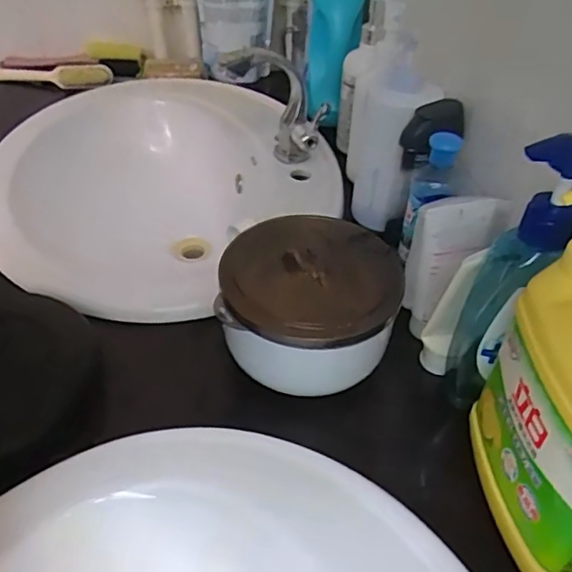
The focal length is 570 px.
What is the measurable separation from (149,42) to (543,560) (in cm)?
101.1

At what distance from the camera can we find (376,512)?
406 millimetres

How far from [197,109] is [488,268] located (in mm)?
590

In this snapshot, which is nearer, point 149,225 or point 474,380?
point 474,380

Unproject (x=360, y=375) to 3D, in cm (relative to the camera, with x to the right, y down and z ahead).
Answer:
(6.3, 7.6, 48.1)

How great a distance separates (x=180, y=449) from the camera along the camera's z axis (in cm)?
44.7

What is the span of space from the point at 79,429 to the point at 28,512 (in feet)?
0.25

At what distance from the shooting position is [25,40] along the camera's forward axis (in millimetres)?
1121

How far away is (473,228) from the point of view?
0.48 m

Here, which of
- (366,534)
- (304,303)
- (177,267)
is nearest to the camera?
(366,534)

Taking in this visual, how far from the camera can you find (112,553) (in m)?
0.42

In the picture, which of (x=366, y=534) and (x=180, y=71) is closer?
(x=366, y=534)

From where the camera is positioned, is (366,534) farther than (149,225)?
No

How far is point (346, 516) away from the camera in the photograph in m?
0.41

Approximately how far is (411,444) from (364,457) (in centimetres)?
4.6

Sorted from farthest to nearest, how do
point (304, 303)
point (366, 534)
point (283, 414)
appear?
point (283, 414)
point (304, 303)
point (366, 534)

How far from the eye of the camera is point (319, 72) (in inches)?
34.34

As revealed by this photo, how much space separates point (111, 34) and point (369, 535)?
0.99 m

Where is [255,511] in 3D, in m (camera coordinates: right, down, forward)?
(-0.022, 0.168, 0.420)

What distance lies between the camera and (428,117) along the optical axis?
0.56 m

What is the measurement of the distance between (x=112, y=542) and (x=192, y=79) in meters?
0.76

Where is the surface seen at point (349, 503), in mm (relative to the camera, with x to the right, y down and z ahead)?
(47, 160, 414)

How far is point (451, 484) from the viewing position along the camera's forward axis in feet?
1.62
